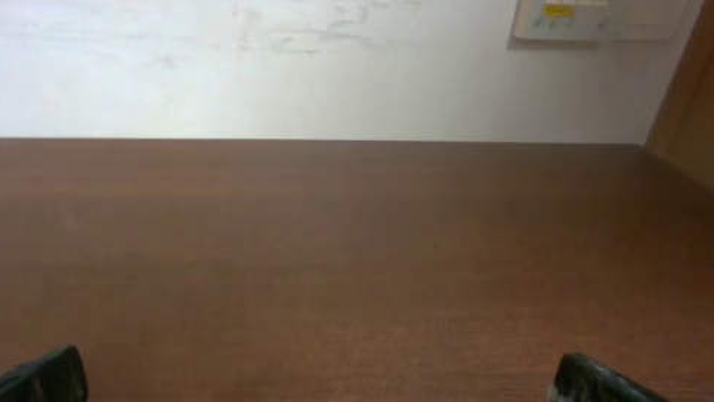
Is it the spot at pixel column 259, row 229 or the spot at pixel column 111, row 339 that's closer to the camera?
Options: the spot at pixel column 111, row 339 | the spot at pixel column 259, row 229
Answer: the spot at pixel column 111, row 339
Is it the spot at pixel column 575, row 370 or the spot at pixel column 148, row 86 that's closer to the camera?
Options: the spot at pixel column 148, row 86 | the spot at pixel column 575, row 370
Answer: the spot at pixel column 575, row 370
Is it the spot at pixel column 370, row 361 or the spot at pixel column 123, row 58 that's closer to the camera?
Options: the spot at pixel column 123, row 58 | the spot at pixel column 370, row 361
Answer: the spot at pixel column 370, row 361
What distance separates the spot at pixel column 370, row 361 from the spot at pixel column 123, row 58?
Options: 44.8 centimeters | 23.7 centimeters
Answer: 44.8 centimeters
Tell me if the spot at pixel column 141, row 28 is nearer to the camera than 100 centimeters.
Options: No | Yes
Answer: Yes
